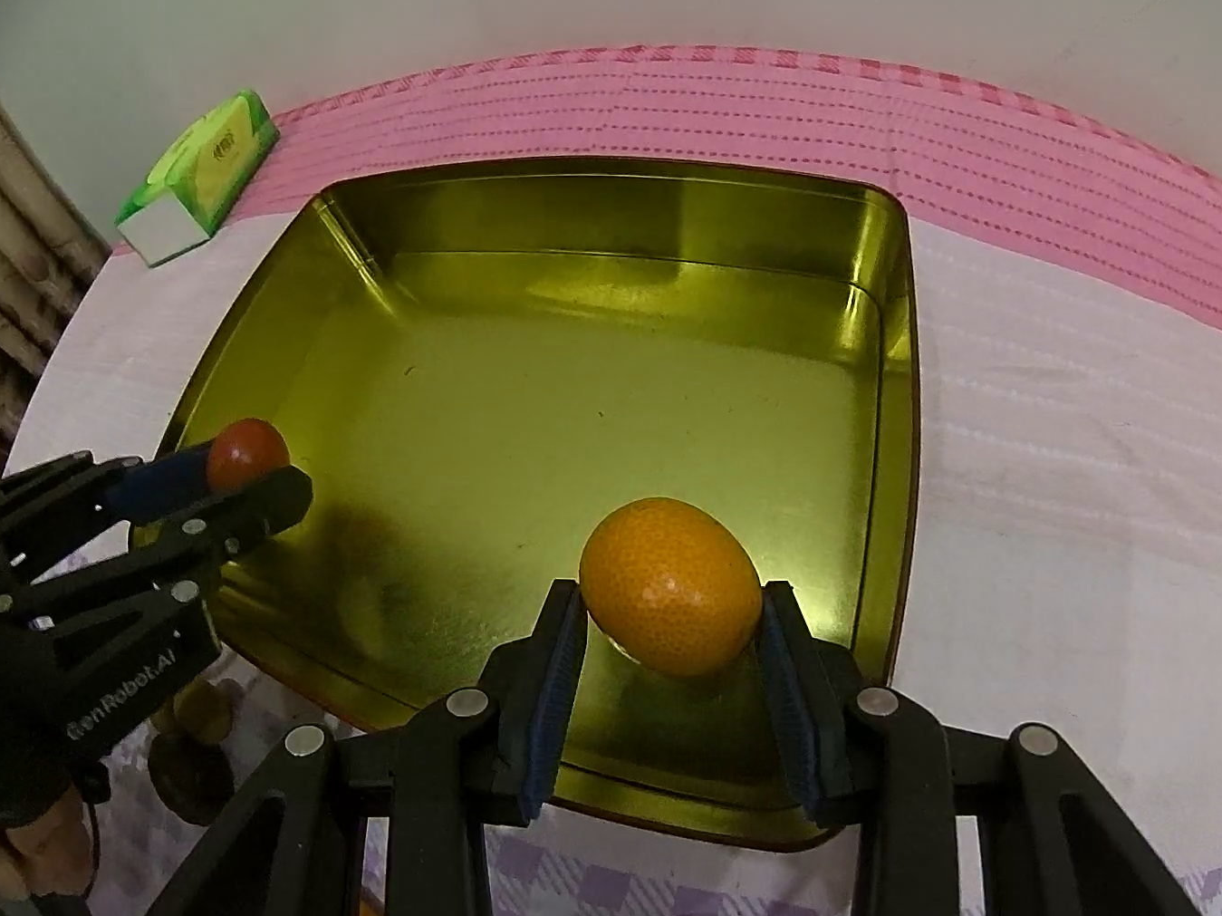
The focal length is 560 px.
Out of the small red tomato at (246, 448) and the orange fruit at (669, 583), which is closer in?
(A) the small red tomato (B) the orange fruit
(B)
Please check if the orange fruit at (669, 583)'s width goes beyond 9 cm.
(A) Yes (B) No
(B)
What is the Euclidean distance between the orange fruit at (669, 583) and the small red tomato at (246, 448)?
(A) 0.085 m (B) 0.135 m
(B)
